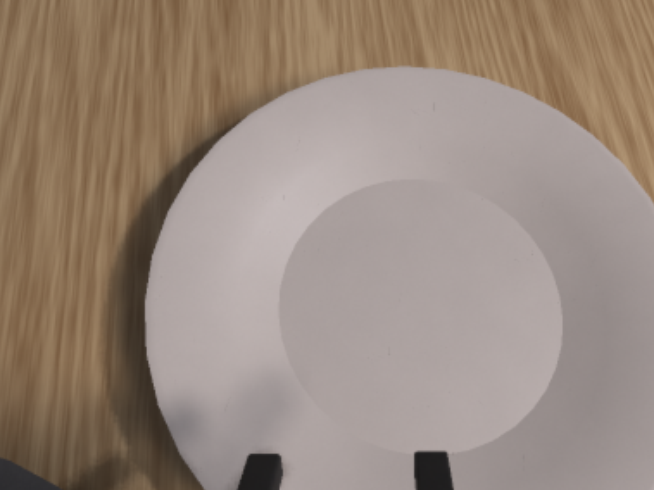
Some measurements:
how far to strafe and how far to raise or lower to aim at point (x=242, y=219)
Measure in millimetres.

Left by 44 millimeters, up by 34 millimeters.

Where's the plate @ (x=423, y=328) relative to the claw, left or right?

Right.

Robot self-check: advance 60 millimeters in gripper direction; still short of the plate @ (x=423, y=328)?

Yes.

